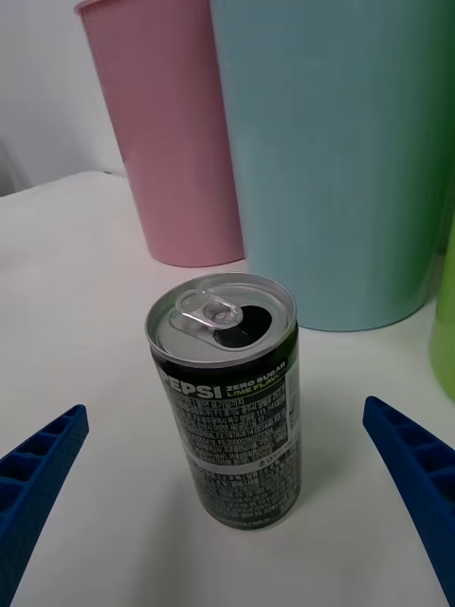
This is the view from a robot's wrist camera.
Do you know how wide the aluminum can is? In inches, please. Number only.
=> 1.9
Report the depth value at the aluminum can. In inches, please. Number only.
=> 4.6
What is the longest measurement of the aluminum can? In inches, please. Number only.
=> 4.4
